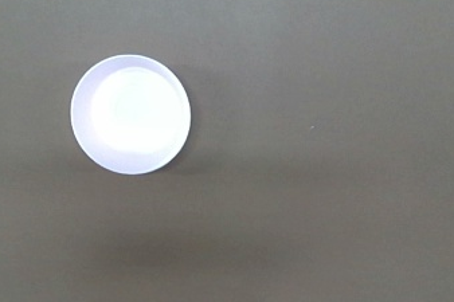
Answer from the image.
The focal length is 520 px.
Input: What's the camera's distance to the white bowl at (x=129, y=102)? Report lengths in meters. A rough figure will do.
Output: Its depth is about 0.55 m.
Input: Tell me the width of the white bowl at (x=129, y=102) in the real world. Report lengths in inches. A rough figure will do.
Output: Just about 5 in.
